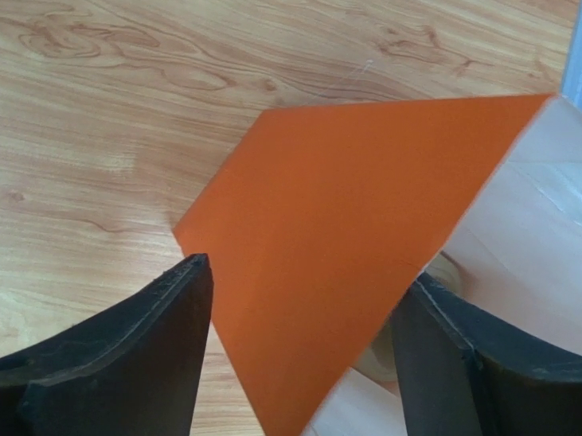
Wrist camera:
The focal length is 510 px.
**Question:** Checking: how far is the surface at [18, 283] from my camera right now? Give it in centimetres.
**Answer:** about 33.7 centimetres

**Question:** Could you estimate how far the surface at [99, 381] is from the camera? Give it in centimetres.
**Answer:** about 7.0 centimetres

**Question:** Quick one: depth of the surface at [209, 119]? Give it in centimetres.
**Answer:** about 35.9 centimetres

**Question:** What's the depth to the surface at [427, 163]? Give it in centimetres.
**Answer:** about 15.5 centimetres

